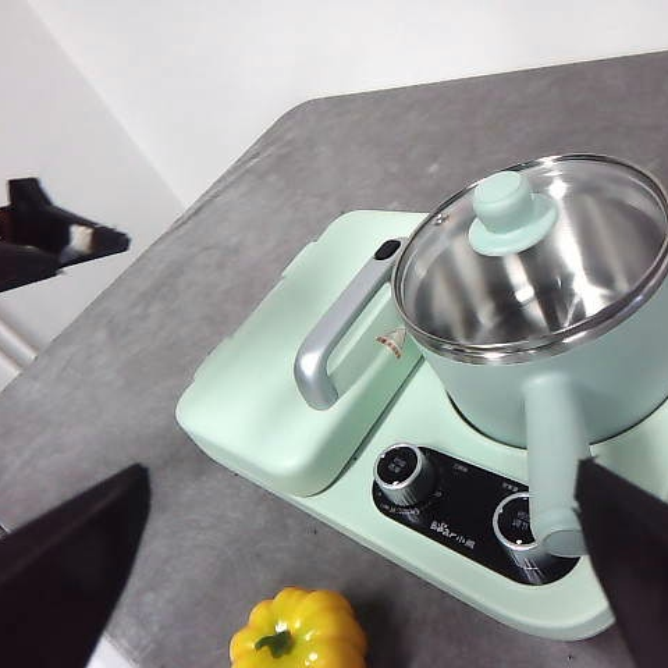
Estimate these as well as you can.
the yellow-orange pumpkin forward offset from the jaw tips along the tool axis (centimeters):
17.1
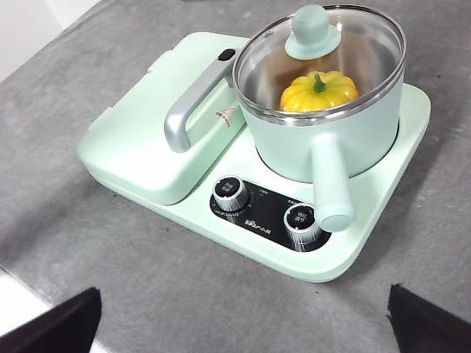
the pumpkin forward offset from the jaw tips along the tool axis (centimeters):
29.6
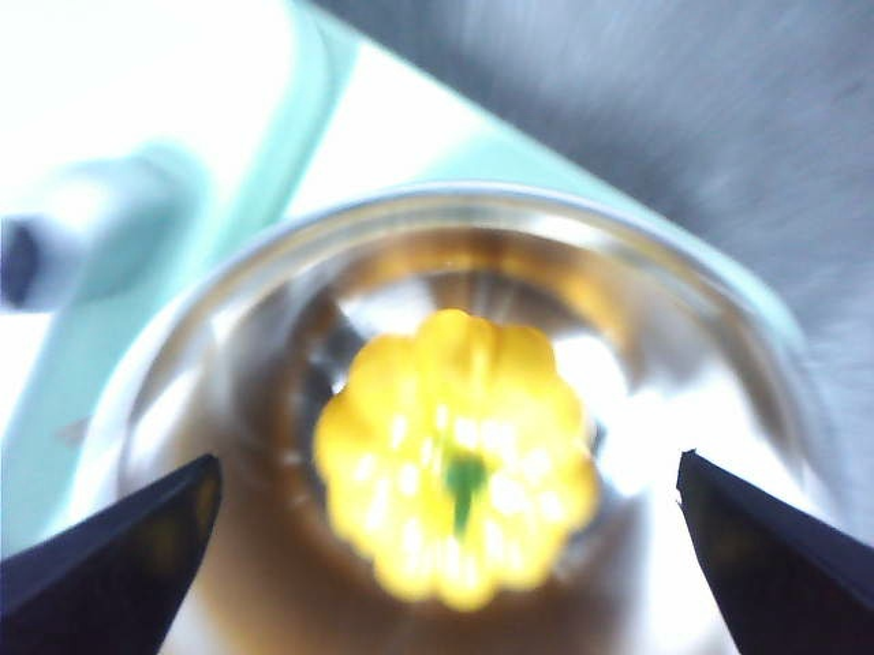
the pumpkin located at (458, 471) forward offset from the jaw tips along the tool axis (centimeters):
2.7
